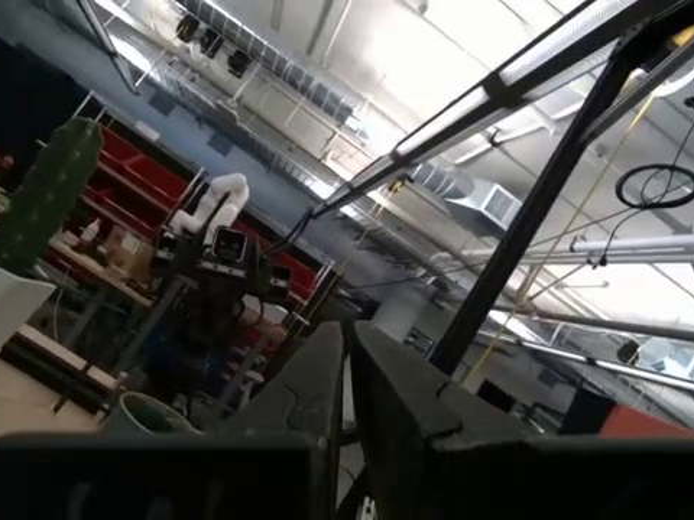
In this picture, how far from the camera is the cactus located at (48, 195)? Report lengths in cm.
56 centimeters
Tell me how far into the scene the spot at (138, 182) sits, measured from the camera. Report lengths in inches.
132 inches
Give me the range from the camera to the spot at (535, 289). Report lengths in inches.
178 inches
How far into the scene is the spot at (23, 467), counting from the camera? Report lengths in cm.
3 centimeters
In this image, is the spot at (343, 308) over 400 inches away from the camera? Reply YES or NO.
NO
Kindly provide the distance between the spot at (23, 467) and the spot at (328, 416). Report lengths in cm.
4 centimeters
